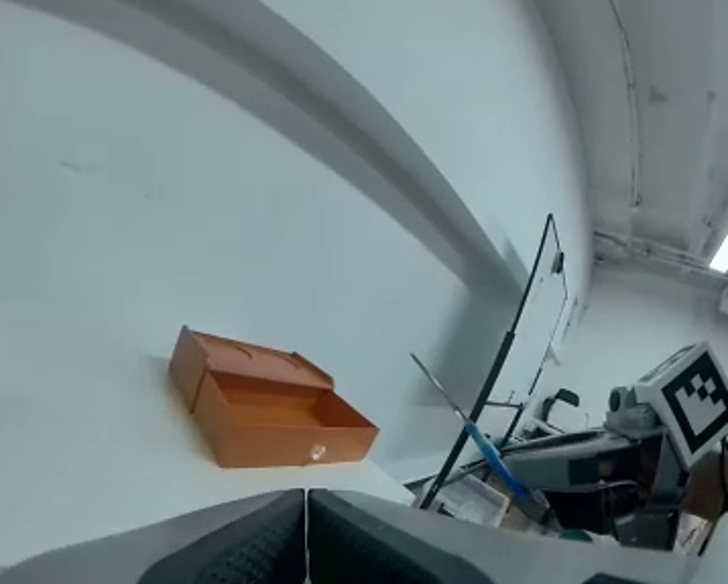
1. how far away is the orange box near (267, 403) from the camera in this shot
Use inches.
It's roughly 20.4 in from the lens.
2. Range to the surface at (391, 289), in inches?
56.0 in or so.
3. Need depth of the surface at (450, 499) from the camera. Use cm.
The surface at (450, 499) sits about 178.6 cm away.
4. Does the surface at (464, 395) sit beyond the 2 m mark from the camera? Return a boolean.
True
